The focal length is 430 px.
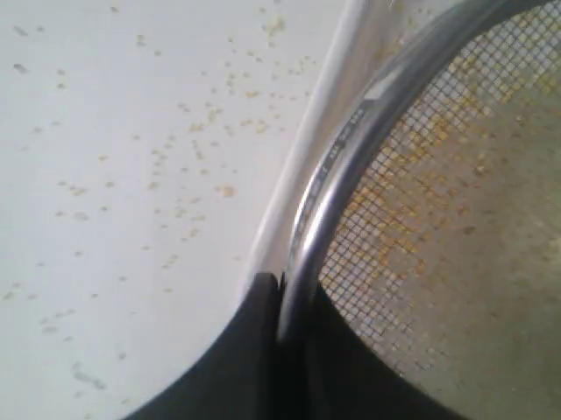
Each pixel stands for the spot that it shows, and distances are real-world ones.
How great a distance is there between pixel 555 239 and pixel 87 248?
0.199m

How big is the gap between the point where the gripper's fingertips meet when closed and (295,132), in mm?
78

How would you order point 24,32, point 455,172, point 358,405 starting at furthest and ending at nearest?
point 455,172 > point 24,32 > point 358,405

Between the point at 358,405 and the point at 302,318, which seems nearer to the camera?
the point at 358,405

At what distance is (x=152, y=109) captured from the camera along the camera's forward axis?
16.8 centimetres

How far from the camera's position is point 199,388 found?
6.6cm

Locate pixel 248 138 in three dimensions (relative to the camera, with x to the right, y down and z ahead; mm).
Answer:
(-12, -21, 174)

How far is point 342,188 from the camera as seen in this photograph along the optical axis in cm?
8.4

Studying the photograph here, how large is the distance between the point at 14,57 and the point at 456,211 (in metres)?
0.184

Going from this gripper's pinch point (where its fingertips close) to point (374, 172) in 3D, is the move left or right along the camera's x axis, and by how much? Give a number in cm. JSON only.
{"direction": "right", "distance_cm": 3.8}

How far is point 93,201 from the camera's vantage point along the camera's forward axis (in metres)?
0.173

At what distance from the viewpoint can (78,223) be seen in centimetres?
17.4

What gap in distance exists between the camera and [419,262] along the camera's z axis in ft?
0.611

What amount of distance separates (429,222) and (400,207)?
1.5 centimetres

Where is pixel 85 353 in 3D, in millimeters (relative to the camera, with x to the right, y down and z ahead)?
(-82, 69, 184)

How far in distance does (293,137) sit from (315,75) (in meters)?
0.026

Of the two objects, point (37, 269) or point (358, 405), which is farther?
point (37, 269)

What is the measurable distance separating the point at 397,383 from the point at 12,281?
16.5 cm

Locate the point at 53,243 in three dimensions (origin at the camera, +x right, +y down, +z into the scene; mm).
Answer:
(-90, 21, 174)

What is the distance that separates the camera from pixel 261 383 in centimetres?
6.8

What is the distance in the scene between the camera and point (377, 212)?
181 mm

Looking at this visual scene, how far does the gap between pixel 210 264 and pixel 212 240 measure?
1.1cm

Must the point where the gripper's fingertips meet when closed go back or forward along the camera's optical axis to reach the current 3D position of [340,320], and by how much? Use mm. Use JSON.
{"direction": "back", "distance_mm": 30}

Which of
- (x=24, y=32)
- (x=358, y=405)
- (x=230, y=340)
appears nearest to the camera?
(x=358, y=405)

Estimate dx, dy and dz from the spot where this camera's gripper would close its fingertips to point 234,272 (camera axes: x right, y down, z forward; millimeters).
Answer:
(-21, 3, 65)

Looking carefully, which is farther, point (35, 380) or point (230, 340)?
point (35, 380)

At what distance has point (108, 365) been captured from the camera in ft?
0.612
